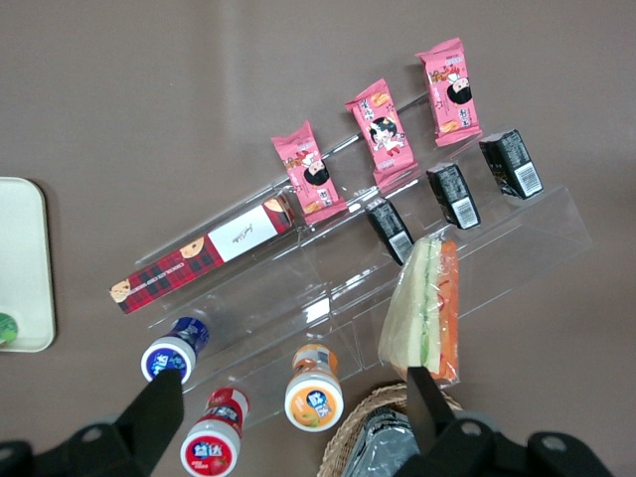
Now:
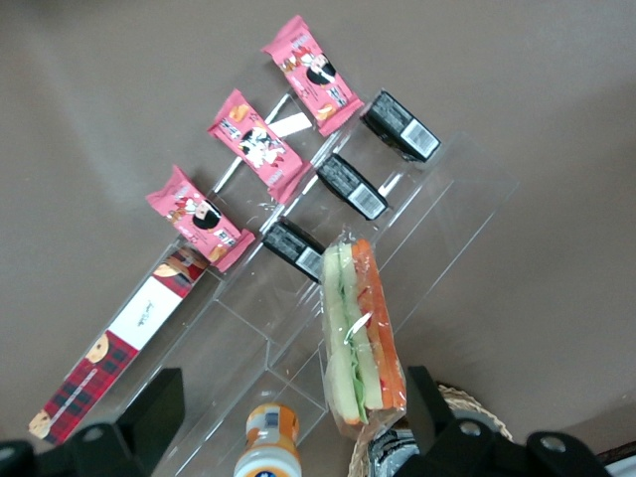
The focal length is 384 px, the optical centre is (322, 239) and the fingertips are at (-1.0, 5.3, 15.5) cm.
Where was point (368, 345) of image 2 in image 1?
[437, 324]
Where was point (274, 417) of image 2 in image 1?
[325, 356]
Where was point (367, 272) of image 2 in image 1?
[450, 268]
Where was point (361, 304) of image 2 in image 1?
[440, 291]
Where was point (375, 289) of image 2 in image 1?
[453, 284]
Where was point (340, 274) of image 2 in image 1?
[428, 262]
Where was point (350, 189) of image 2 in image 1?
[456, 197]
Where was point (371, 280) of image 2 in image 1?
[452, 276]
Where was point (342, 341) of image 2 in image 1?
[418, 313]
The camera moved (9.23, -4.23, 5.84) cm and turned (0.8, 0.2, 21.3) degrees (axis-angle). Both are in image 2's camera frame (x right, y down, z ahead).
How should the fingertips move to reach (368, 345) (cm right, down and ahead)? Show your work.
Match in image 1: (437, 324)
Lens distortion: small
Corrected for the turn = (437, 324) rotated by (-0.8, -0.2, -21.3) degrees = (460, 282)
Shift in x = 460 - 368 = 92 px
Pixels from centre = 460 - 322 = 138 px
Depth = (focal length * move right - pixels from centre * move ahead) / shift = (384 * 9.23 - 138 * 5.84) / 92 = (3544.32 - 805.92) / 92 = 2738.4 / 92 = 29.8 cm
Right of the camera = (x - centre x) * depth / focal length = (368 - 322) * 29.8 / 384 = 3.6 cm
Down from the camera = (y - centre y) * depth / focal length = (345 - 239) * 29.8 / 384 = 8.2 cm
From the fingertips = (right, down, depth) - fingertips = (3.6, 8.2, 29.8) - (-1.0, 5.3, 15.5) = (4.6, 2.9, 14.3) cm
Between the fingers? no
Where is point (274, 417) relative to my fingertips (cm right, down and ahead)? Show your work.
Match in image 1: (325, 356)
Lens distortion: small
Corrected for the turn = (325, 356) rotated by (-0.8, -0.2, -21.3) degrees = (367, 353)
Shift in x = 367 - 274 = 93 px
Pixels from centre = 367 - 322 = 45 px
Depth = (focal length * move right - pixels from centre * move ahead) / shift = (384 * 9.23 - 45 * 5.84) / 93 = (3544.32 - 262.8) / 93 = 3281.52 / 93 = 35.3 cm
Right of the camera ~ -4.4 cm
Down from the camera ~ 16.6 cm
From the fingertips = (right, down, depth) - fingertips = (-4.4, 16.6, 35.3) - (-1.0, 5.3, 15.5) = (-3.4, 11.3, 19.8) cm
Between the fingers? no
